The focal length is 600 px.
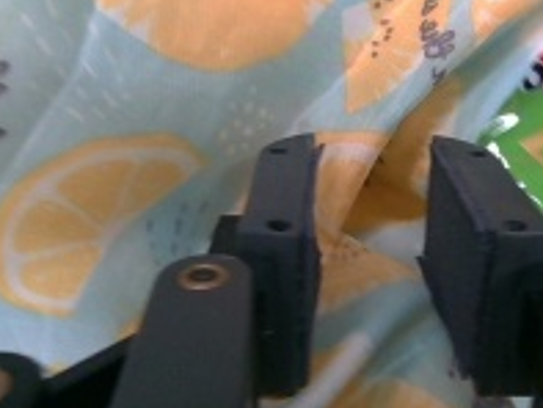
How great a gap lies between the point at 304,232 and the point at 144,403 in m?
0.031

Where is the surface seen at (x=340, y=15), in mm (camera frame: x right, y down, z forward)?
(11, -29, 90)

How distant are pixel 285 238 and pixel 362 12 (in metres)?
0.040

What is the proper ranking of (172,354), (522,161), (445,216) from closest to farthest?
(172,354) → (445,216) → (522,161)

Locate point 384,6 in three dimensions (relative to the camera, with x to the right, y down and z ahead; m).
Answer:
(0.018, -0.031, 0.091)

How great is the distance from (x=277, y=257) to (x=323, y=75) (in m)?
0.033

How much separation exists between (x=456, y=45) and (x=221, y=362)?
61 millimetres

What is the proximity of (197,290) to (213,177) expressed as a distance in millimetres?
29

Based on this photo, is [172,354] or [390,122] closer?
[172,354]

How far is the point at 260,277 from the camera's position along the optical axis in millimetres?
76

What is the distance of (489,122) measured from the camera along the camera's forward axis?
0.110m

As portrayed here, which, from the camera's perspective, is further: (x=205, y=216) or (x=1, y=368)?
(x=205, y=216)

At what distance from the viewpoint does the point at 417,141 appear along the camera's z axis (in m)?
0.097

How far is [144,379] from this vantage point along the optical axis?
0.056 meters

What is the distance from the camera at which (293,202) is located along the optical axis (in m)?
0.080

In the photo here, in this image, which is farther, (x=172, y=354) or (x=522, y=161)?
(x=522, y=161)

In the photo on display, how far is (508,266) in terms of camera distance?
0.228 feet

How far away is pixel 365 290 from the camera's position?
93 millimetres

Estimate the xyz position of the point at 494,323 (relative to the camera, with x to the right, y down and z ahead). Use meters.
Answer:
(0.027, 0.015, 0.071)

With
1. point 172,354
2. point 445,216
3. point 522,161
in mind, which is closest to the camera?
point 172,354

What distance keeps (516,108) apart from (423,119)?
0.026m

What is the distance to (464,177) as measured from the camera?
8.1cm

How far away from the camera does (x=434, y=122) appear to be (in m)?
0.097
